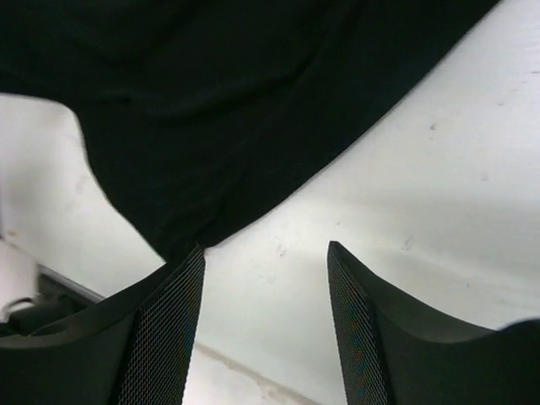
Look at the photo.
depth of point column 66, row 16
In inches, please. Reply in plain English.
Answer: I'd say 13.8 inches.
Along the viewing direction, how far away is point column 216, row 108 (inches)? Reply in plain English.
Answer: Its depth is about 10.9 inches.
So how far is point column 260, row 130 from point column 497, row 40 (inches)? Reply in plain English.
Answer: The distance is about 5.3 inches.
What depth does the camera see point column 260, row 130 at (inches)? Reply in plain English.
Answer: Around 9.9 inches.
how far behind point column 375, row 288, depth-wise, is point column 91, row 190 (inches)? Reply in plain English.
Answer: My estimate is 12.7 inches.
